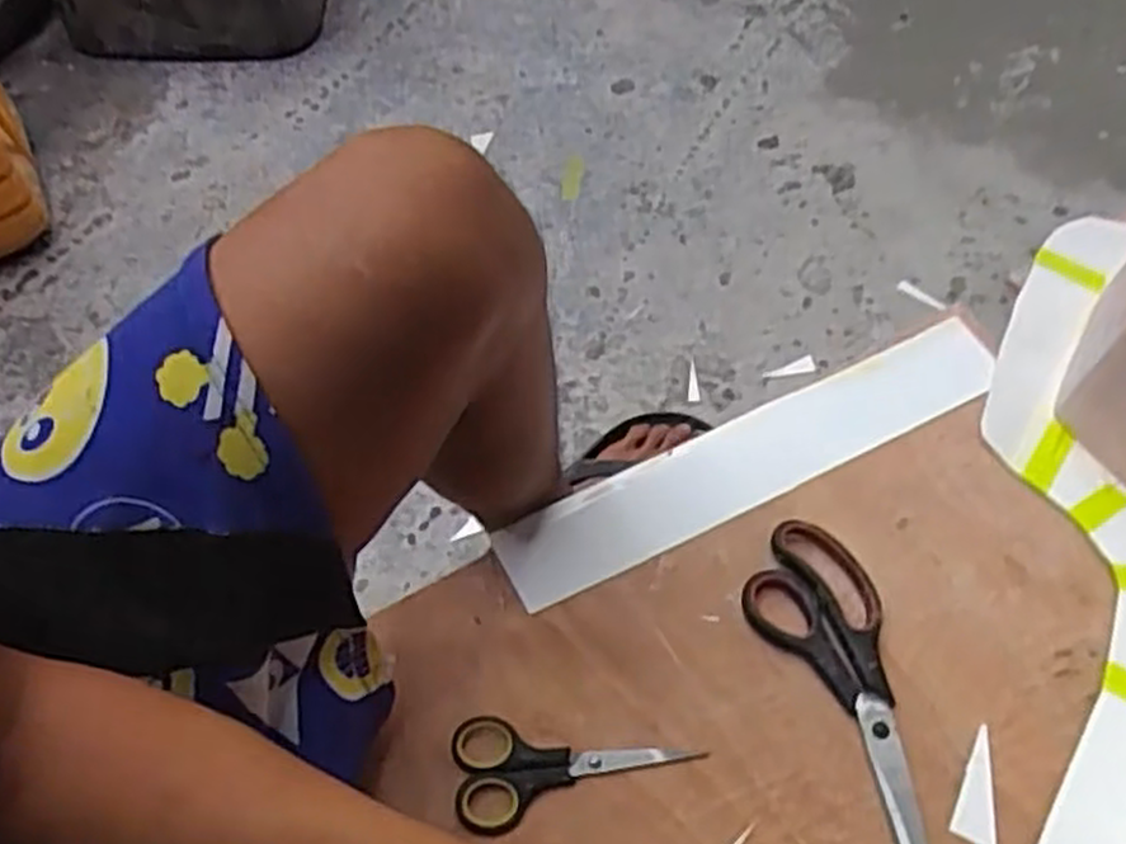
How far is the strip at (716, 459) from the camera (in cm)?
62.3
